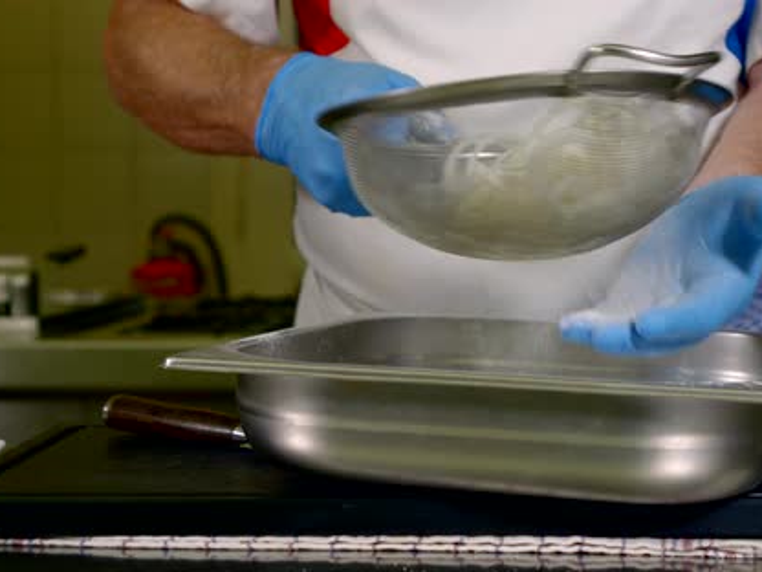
How far is the metal sieve @ 532,154 from where the picture was taken, in mm? Roughly is fine.
=> 943
Please tell me whether the blue latex glove @ 689,270 or the point at 198,19 is farther from the camera.
=> point at 198,19
Can you measure the metal sieve @ 532,154 to the blue latex glove @ 689,270, in mm? Roughly is fine.
=> 147
What's the z-distance of the gastronorm pan @ 517,404 from the camera, in mm? Roughly is fine.
=> 921
